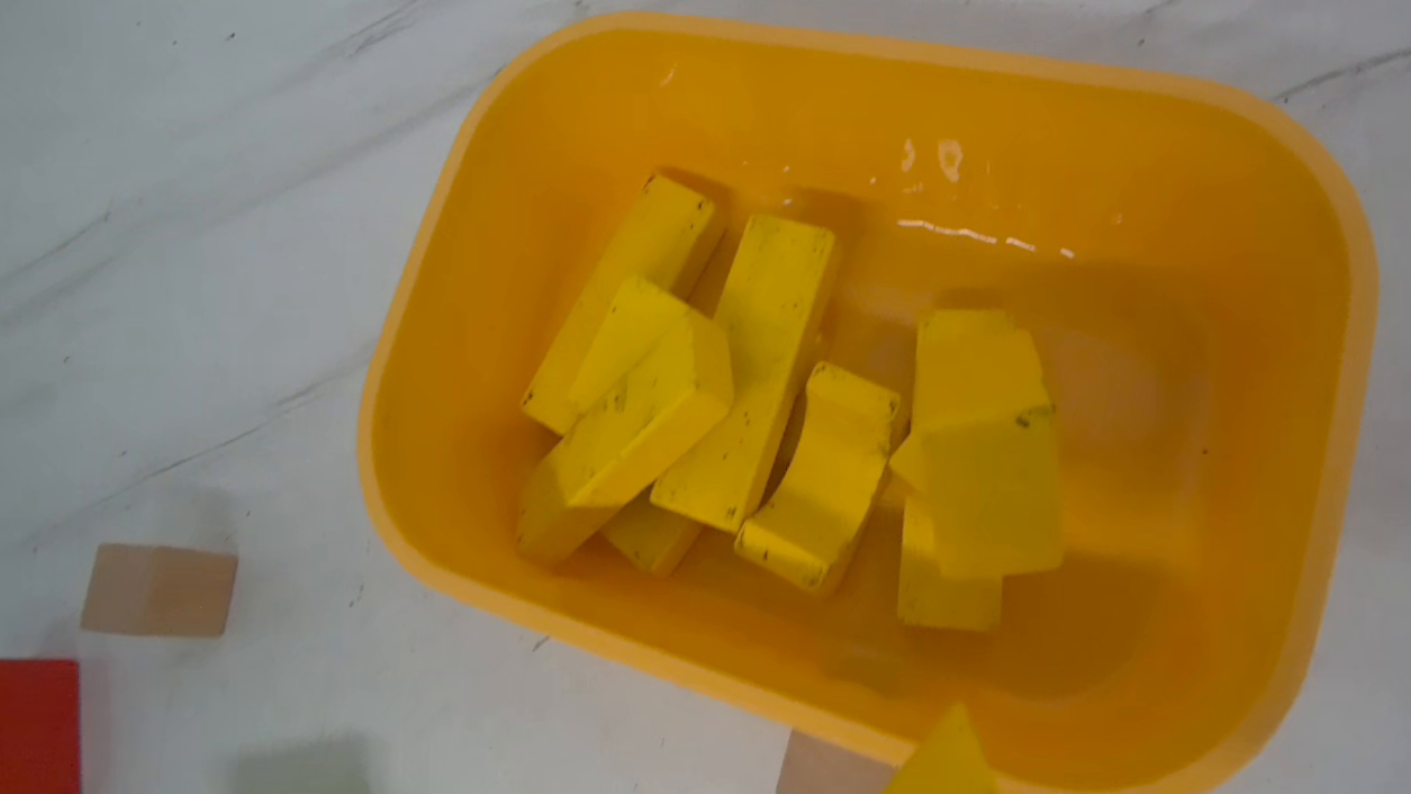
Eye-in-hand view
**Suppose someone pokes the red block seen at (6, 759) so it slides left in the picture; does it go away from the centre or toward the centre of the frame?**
Away from the centre

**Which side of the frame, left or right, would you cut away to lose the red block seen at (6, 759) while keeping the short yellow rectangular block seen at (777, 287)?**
Left

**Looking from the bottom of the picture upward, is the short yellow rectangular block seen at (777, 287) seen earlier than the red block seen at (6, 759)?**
No

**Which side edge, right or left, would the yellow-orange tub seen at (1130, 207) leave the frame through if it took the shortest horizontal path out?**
Right

